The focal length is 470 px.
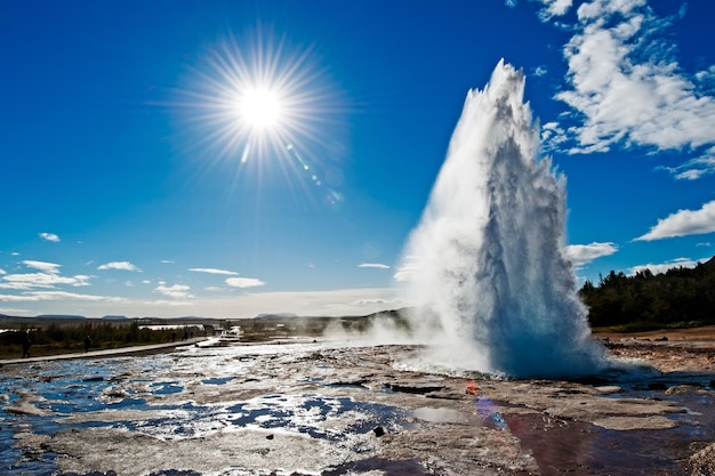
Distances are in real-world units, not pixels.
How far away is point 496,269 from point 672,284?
65712 millimetres

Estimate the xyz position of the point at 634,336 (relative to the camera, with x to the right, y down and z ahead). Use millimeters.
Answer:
(30716, 10893, 52188)

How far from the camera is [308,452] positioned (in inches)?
407

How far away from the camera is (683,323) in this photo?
2282 inches

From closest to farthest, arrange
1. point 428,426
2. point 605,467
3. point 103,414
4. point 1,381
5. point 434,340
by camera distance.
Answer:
point 605,467
point 428,426
point 103,414
point 1,381
point 434,340

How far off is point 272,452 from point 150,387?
532 inches

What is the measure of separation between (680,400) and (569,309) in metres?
9.72

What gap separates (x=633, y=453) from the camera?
956 cm

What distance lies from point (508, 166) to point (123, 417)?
22563 millimetres

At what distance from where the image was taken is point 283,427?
12898mm

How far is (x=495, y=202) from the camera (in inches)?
1049

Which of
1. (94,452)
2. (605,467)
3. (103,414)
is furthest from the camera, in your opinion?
(103,414)

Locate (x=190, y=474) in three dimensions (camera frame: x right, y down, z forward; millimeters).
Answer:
(-3211, 4537, 9031)

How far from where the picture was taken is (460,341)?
28.1 m

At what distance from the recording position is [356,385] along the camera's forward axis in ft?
69.5

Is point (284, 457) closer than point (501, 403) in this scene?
Yes

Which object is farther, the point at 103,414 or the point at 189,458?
the point at 103,414

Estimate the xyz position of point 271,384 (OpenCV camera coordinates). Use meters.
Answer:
(-4.03, 6.83, 22.00)

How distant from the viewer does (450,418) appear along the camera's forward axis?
44.0 ft

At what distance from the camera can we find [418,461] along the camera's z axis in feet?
31.1

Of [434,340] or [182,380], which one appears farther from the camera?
[434,340]

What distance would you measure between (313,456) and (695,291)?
76238 mm

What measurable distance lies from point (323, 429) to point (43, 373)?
22.2 m
